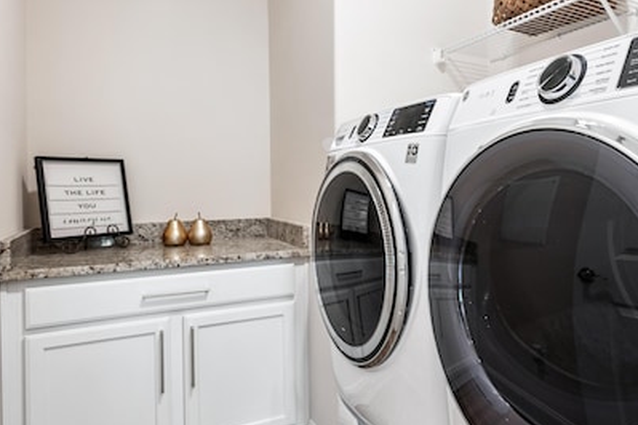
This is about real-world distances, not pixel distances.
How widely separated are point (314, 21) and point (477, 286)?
1.51 m

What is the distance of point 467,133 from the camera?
88 centimetres

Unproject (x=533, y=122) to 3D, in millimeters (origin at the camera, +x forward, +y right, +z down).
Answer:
(712, 343, -145)

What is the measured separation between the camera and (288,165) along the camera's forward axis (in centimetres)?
239

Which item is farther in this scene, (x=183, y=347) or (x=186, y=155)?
(x=186, y=155)

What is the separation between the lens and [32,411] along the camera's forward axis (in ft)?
5.85

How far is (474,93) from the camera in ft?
3.02

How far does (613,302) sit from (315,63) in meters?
1.64

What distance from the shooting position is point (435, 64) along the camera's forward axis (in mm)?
1953

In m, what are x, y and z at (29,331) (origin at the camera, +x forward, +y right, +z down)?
(1.78, -0.94, 0.39)

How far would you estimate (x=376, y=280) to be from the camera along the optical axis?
3.88ft

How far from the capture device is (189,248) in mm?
2298

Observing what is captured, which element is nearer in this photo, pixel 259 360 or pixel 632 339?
pixel 632 339

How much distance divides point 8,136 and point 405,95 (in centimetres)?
147

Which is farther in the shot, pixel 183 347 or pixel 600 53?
pixel 183 347

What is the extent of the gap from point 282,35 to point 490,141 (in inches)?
73.3

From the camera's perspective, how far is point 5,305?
1.74 metres

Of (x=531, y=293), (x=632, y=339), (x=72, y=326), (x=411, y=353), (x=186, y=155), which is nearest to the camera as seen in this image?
(x=632, y=339)

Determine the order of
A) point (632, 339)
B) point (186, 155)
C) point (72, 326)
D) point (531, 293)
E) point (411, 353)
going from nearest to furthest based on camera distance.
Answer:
1. point (632, 339)
2. point (531, 293)
3. point (411, 353)
4. point (72, 326)
5. point (186, 155)

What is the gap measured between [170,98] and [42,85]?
0.53 m

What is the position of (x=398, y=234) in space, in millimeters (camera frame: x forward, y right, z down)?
(1083, 188, 48)

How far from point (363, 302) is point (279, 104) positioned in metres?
1.52

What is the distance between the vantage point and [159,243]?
2.52 metres
